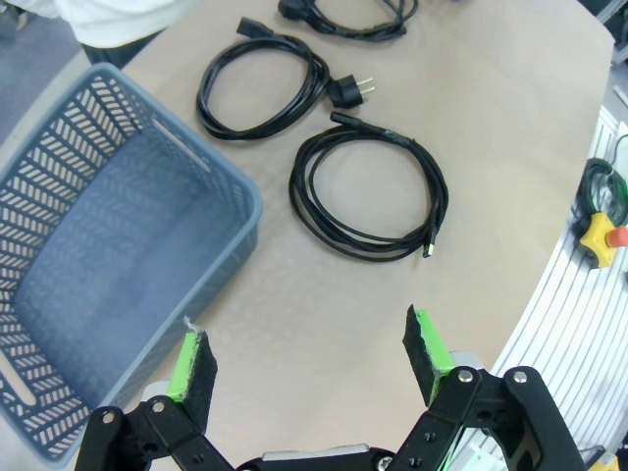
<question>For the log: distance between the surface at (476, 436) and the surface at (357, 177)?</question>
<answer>Looks like 17.7 inches.</answer>
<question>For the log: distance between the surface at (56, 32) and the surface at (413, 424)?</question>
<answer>Looks like 45.8 inches.</answer>
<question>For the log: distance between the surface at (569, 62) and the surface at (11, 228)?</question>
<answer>Looks like 33.5 inches.</answer>
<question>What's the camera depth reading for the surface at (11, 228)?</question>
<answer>Close to 10.9 inches.</answer>
